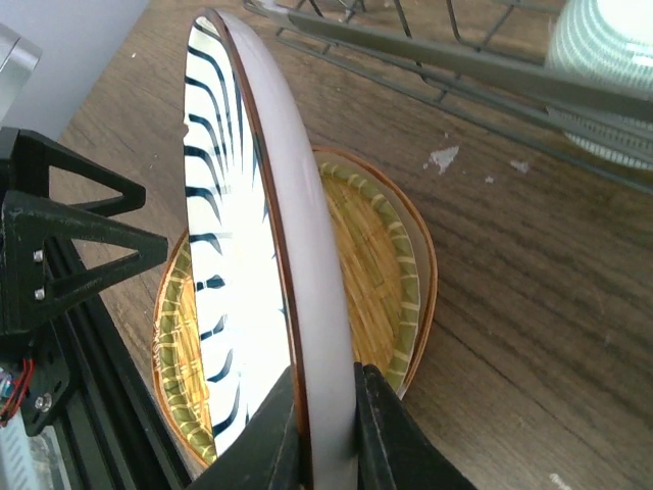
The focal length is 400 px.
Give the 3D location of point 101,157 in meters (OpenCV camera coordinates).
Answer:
(-0.257, -0.100, 0.454)

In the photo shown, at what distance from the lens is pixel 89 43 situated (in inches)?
21.94

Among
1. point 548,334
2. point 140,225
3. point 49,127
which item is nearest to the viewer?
point 548,334

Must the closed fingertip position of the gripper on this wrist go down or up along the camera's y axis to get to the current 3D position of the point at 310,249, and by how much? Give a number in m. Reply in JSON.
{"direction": "up", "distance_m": 0.034}

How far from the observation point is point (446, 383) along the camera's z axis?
0.196 metres

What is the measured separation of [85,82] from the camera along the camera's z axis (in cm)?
57.7

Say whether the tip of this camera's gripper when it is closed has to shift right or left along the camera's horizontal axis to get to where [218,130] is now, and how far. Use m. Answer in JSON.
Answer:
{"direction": "left", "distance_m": 0.045}

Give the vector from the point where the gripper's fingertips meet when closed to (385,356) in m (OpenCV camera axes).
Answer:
(0.026, 0.016, 0.082)

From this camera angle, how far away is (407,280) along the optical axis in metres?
0.184

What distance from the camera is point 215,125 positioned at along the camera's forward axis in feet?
0.547

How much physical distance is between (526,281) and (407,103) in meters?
0.137

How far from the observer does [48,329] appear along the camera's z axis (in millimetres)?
378

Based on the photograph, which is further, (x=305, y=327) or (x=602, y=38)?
(x=602, y=38)

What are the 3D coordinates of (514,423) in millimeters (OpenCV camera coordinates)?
(85, 80, 176)

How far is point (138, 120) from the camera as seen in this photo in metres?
0.437

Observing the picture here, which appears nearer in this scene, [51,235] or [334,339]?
[334,339]

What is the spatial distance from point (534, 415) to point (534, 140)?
0.137 m

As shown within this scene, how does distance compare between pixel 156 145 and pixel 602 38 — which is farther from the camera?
pixel 156 145

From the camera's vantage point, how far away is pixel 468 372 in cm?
19.2

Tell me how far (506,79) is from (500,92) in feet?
0.436

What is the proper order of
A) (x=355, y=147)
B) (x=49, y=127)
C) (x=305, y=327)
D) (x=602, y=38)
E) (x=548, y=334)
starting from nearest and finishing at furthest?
1. (x=305, y=327)
2. (x=602, y=38)
3. (x=548, y=334)
4. (x=355, y=147)
5. (x=49, y=127)

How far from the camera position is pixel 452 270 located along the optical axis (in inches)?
8.32

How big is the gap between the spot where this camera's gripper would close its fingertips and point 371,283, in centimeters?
10.3

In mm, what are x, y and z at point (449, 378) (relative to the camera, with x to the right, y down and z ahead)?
(62, 66, 196)

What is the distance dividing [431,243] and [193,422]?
0.550 feet

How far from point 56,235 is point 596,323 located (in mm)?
247

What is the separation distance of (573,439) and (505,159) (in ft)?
0.450
